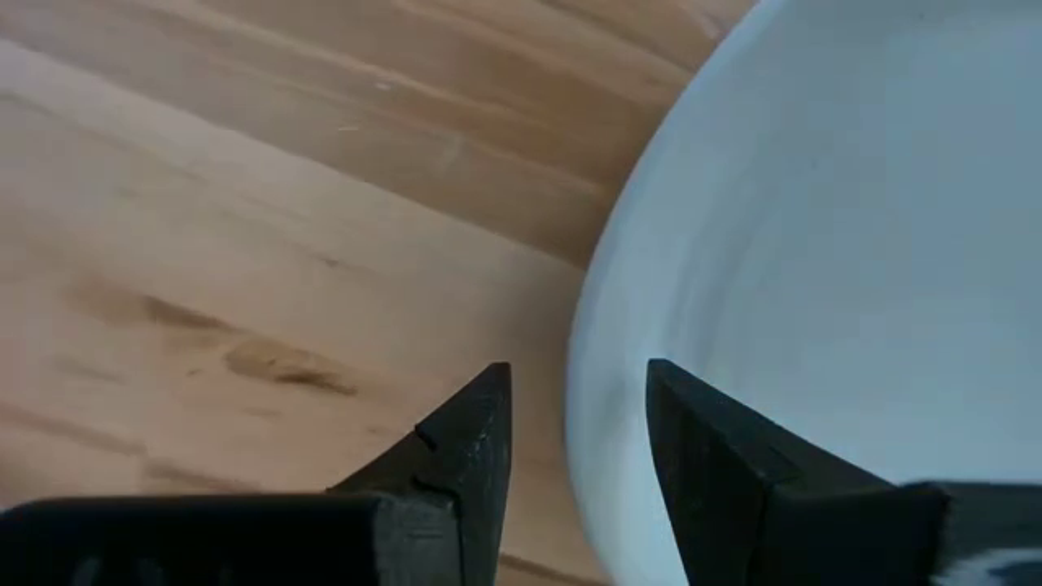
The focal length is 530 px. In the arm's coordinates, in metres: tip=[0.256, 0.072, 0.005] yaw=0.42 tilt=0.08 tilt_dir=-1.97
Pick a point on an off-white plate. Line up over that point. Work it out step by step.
Off-white plate: at (819, 267)
Going straight down, the gripper lands at: (581, 358)
Error right in the image ~ 0.052 m
Error up in the image ~ 0.021 m
Image right, in the arm's axes = (cos(yaw), sin(yaw)) = (cos(0.42), sin(0.42)) = (0.913, 0.408)
Image up, in the arm's axes = (-sin(yaw), cos(yaw)) = (-0.408, 0.913)
Move = error right * image right + error up * image up = 0.052 * (0.913, 0.408) + 0.021 * (-0.408, 0.913) = (0.039, 0.040) m
Goal = tip + move = (0.256, 0.072) + (0.039, 0.040) = (0.295, 0.112) m
Distance to move = sqrt(0.039**2 + 0.040**2) = 0.056 m
Already lined up (within 0.02 m)? 0.056 >= 0.02, so no
